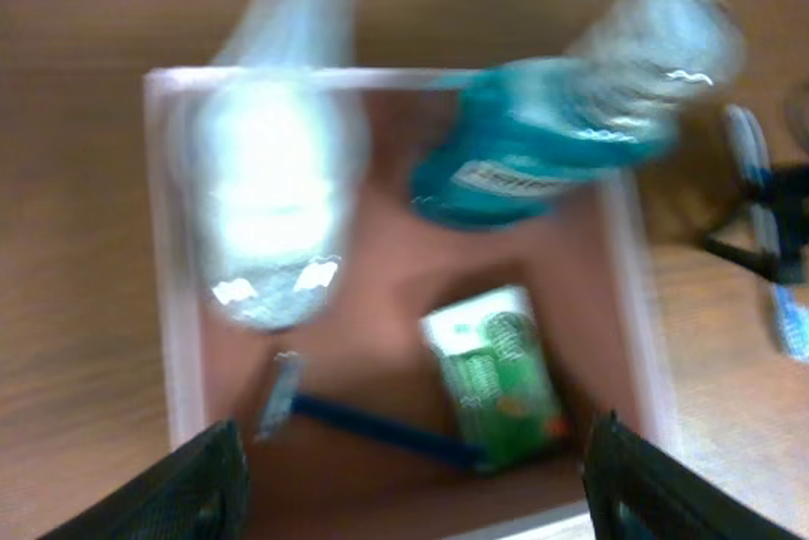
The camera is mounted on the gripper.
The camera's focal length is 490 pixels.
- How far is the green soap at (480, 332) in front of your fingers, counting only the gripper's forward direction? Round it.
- 15 cm.
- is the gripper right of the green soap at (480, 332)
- no
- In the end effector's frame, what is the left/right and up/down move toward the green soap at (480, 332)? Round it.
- 3 cm to the right; 8 cm down.
